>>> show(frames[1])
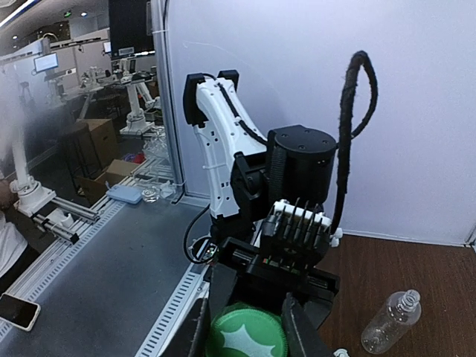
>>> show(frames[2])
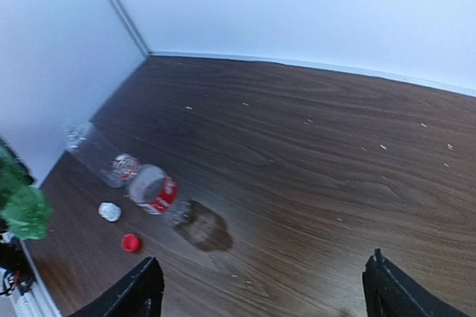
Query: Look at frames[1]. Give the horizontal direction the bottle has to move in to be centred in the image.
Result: left
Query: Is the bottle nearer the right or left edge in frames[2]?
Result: left
